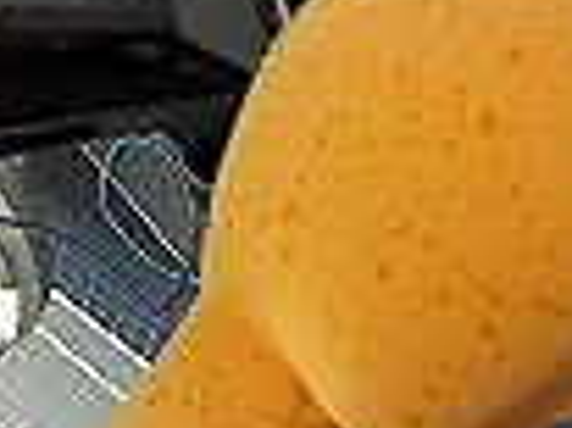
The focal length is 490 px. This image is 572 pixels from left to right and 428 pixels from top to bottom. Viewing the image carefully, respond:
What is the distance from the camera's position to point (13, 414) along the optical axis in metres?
1.12

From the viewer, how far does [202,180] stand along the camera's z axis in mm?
522

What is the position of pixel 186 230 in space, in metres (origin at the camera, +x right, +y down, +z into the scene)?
(-0.117, 0.020, 0.573)

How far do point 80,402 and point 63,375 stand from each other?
86mm

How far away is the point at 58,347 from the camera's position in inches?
49.58

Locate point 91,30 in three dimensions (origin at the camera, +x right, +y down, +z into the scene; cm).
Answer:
(-10.3, -9.7, 26.2)

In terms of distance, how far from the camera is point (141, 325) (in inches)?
44.79

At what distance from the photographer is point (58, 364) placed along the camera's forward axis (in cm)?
122.1

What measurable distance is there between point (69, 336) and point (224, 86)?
1.12 m

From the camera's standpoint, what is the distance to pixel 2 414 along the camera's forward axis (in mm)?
1111

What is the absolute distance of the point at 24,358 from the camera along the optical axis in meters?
1.20

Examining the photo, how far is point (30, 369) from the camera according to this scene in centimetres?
119.5

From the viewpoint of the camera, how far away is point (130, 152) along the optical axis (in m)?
0.58

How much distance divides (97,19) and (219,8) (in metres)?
0.10

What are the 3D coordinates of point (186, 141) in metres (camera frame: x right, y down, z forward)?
(-0.094, -0.068, 0.463)
